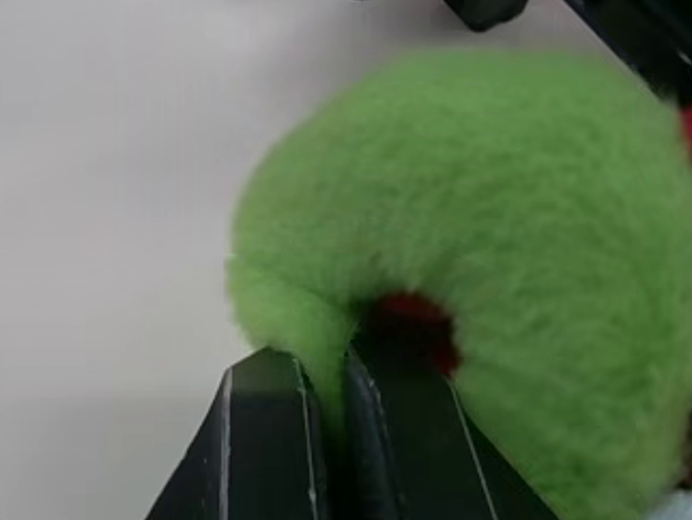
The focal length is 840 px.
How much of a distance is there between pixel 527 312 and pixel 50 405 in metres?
0.065

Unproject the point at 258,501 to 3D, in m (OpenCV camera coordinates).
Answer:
(-0.007, 0.019, 0.064)

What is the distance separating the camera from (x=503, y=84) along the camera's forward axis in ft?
0.274

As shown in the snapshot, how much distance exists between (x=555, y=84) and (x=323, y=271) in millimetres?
29

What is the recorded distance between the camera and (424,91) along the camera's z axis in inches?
3.37

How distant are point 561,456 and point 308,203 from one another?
0.115 ft

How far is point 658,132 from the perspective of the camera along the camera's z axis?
82 millimetres

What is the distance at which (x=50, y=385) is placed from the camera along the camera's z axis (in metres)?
0.109

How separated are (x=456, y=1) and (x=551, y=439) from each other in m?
0.091

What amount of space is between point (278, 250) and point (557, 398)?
33mm

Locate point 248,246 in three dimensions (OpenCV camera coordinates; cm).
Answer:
(-1.1, -0.2, 9.5)

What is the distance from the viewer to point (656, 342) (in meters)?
0.076

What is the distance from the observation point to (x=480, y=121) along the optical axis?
0.265 feet

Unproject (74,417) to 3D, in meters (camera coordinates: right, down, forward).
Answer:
(-0.036, 0.021, 0.106)

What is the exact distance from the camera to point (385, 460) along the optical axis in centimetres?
7.0

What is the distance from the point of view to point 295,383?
0.269ft

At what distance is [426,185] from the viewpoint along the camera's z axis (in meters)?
0.081

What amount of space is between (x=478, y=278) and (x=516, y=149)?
0.040 ft
